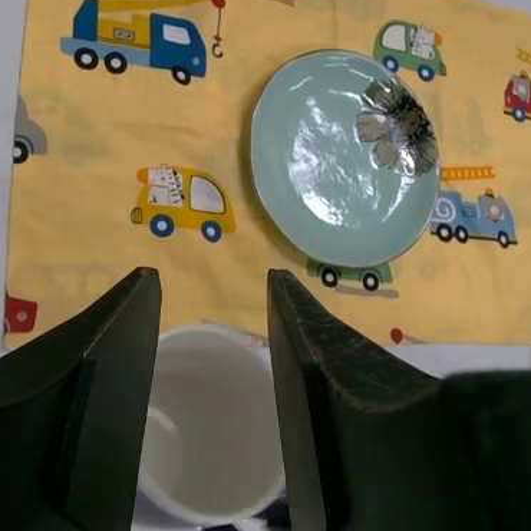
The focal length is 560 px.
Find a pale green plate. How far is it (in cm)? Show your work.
Position in the image: (322, 172)
Edges: (345, 52), (345, 267)
Apparent span = 267 - 52 = 215 px
Real span ≈ 19.8 cm
Depth = focal length × real span / apparent span = 560 × 19.8 / 215 = 51.6 cm
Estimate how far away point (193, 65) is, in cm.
47.6
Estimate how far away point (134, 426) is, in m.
0.12
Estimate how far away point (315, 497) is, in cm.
7.0
